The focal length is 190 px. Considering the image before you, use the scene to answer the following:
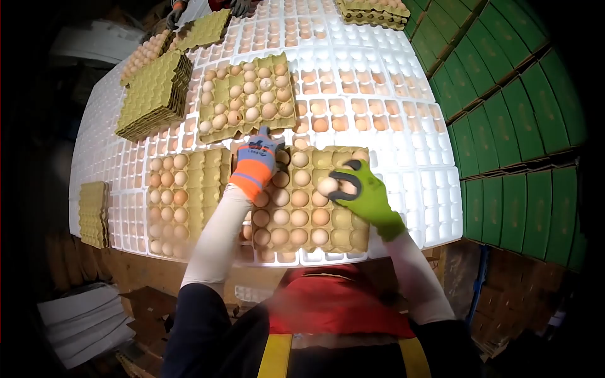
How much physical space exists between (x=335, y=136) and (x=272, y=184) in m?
0.22

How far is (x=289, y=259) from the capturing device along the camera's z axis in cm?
51.0

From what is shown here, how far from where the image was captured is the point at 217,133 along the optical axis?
0.51m

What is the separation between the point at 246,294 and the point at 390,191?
1.26 metres

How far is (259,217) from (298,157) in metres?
0.18

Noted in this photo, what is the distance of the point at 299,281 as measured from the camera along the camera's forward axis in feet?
1.51

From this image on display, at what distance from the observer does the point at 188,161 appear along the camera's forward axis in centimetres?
45.2

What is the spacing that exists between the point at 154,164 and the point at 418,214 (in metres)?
0.78

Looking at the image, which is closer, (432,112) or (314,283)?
(314,283)

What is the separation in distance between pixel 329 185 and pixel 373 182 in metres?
0.10

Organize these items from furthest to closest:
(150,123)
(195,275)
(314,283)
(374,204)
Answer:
1. (150,123)
2. (314,283)
3. (374,204)
4. (195,275)

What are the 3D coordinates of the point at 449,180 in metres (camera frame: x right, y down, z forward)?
(0.486, -0.029, 0.481)

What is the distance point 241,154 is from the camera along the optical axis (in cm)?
36.2

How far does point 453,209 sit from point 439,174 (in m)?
0.13

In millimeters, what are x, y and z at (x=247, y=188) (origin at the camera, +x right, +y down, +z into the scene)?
(-91, -1, 336)

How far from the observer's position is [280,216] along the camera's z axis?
0.46m

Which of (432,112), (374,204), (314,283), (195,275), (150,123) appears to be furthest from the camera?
(432,112)

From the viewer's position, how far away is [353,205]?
35.5 cm

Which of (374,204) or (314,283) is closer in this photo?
(374,204)

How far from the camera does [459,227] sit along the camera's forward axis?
1.523ft

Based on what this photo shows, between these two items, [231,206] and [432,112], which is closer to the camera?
[231,206]

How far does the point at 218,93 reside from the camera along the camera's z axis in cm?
52.1

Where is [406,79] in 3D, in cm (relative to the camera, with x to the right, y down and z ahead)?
(40.2, -40.6, 54.9)
